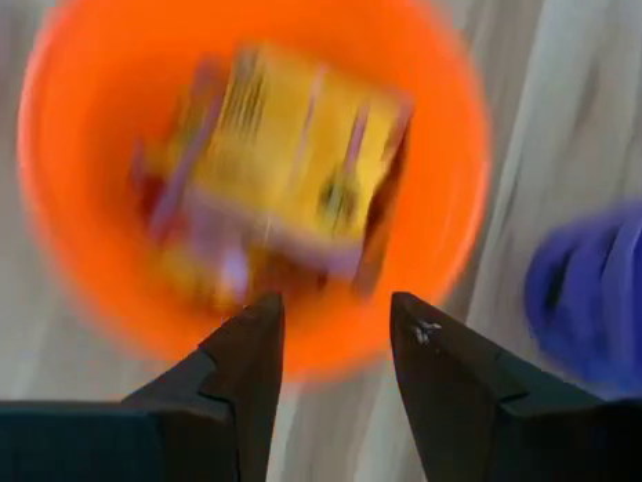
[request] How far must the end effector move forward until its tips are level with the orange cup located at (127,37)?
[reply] ~7.0 cm
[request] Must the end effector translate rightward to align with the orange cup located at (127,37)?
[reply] no
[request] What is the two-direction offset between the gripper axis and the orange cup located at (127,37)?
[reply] left 7.0 cm, then up 6.8 cm
